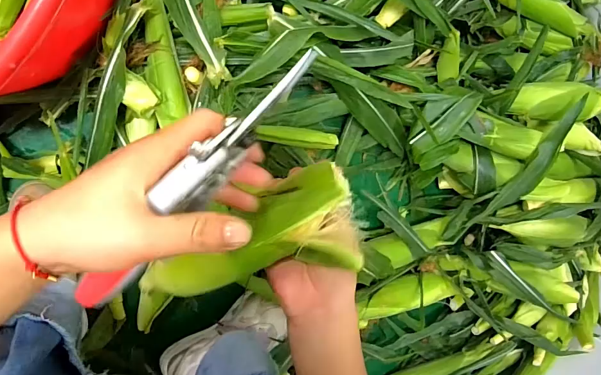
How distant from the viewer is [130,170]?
0.601ft

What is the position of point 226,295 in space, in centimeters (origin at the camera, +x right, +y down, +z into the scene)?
(-11.2, 17.2, 60.3)

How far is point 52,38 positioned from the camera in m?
0.28

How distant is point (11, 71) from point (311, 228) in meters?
0.24

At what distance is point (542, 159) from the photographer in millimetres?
527

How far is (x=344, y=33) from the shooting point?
45.6 cm

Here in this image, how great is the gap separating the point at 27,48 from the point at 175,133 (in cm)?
13.1

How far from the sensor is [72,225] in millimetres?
166

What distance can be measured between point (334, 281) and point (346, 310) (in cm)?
2.8

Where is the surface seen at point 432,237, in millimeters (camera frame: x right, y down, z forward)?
(217, 83, 619)

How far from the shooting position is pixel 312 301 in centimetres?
30.0

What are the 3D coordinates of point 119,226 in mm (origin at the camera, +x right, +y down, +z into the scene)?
(-82, 19, 169)

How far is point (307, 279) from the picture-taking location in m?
0.30

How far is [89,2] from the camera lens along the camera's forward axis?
31.0cm

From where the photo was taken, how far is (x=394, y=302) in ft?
1.97
